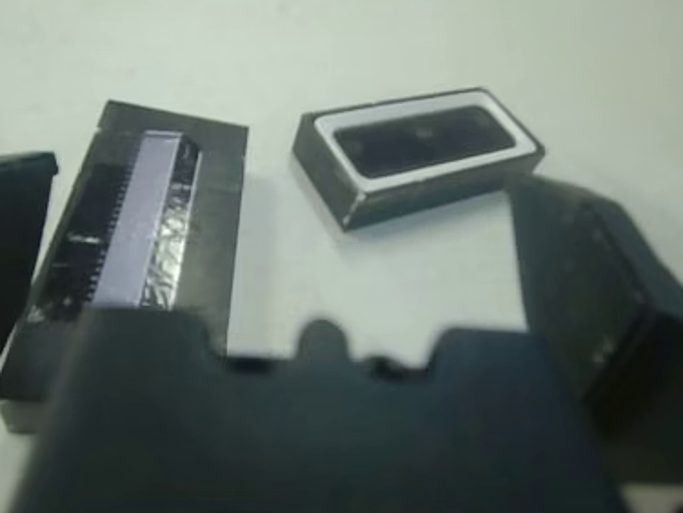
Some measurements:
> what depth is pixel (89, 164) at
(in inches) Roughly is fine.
6 inches
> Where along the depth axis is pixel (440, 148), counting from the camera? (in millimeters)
228 millimeters
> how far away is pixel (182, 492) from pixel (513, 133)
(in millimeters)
236 millimeters
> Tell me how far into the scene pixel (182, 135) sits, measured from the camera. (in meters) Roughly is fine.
0.18 meters
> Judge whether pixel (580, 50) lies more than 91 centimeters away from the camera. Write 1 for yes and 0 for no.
0
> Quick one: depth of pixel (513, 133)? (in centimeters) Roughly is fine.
25 centimeters
